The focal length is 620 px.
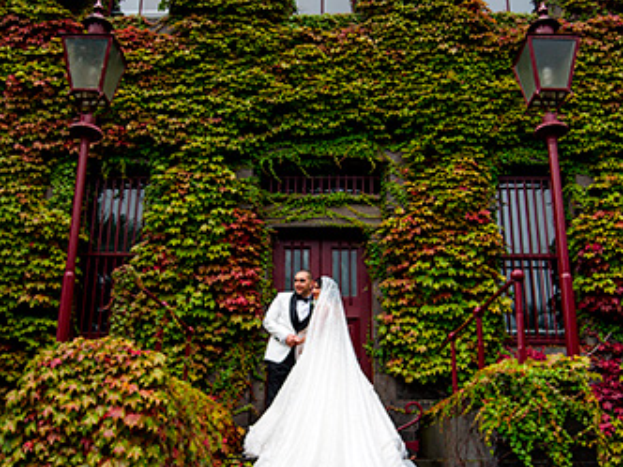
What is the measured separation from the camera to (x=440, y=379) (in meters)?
7.64

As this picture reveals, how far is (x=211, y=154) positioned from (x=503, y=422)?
595cm

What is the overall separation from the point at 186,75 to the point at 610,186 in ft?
20.1

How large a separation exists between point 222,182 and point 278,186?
83 cm

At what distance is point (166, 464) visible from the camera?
4094 millimetres

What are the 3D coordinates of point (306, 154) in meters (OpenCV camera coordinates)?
(-0.08, -1.09, 8.86)

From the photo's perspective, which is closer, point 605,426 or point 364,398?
point 364,398

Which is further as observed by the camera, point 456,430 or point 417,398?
point 417,398

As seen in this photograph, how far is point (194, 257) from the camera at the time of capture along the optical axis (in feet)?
27.0

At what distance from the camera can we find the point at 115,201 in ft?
29.2

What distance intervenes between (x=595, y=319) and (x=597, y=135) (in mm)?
2569

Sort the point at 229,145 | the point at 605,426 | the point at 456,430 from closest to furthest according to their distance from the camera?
the point at 456,430, the point at 605,426, the point at 229,145

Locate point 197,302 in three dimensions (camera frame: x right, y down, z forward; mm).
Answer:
(-1495, 926, 7975)

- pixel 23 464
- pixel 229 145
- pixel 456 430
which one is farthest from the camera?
pixel 229 145

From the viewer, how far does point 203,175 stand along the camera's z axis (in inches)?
337

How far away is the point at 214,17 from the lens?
375 inches

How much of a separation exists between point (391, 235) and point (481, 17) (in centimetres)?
366

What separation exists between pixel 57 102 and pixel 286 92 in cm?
334

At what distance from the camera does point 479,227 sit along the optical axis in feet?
27.2

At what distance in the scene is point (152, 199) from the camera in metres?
8.58

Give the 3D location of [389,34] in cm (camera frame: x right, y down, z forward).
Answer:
(114, -291, 938)

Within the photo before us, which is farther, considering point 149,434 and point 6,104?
point 6,104

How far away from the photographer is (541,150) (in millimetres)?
8708
